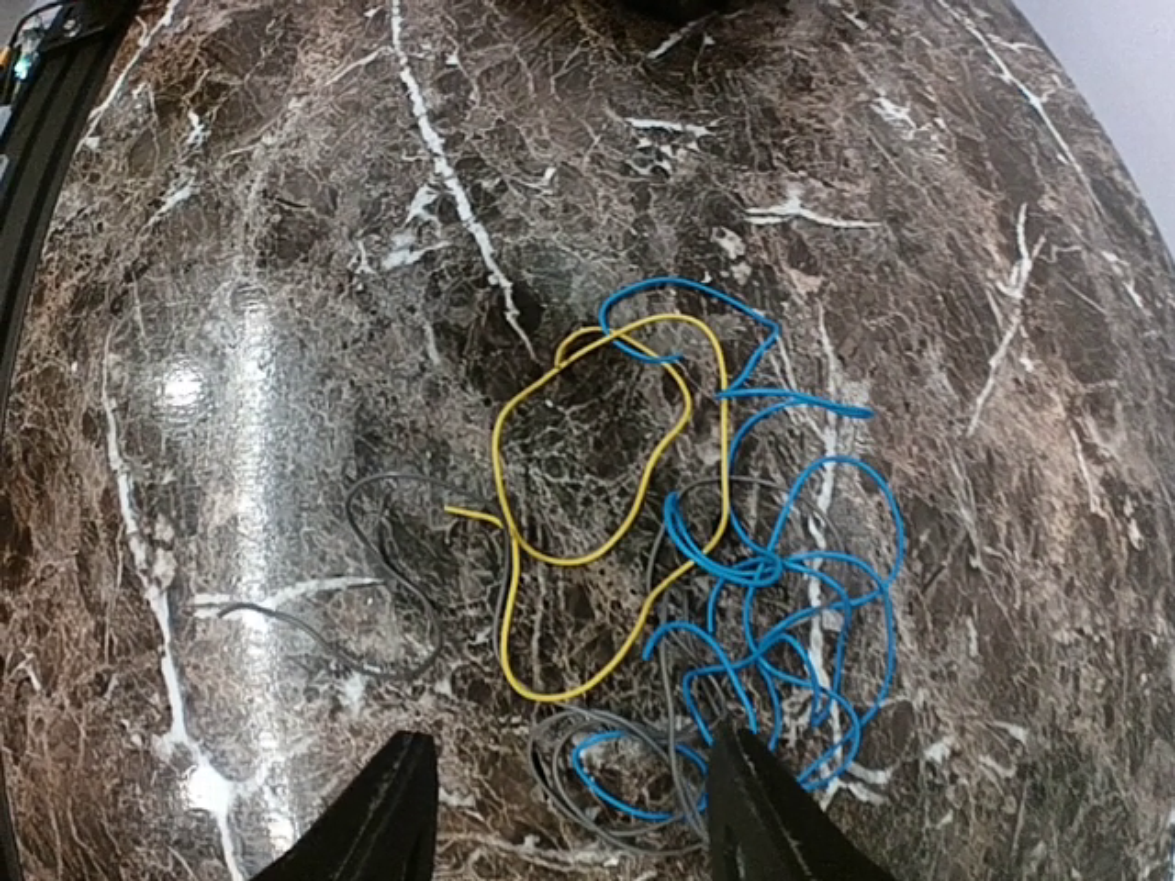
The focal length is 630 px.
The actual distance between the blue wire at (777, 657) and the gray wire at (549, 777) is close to 0.09 m.
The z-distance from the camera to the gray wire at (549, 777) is 0.19 m.
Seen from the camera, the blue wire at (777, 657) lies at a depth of 0.20 m.
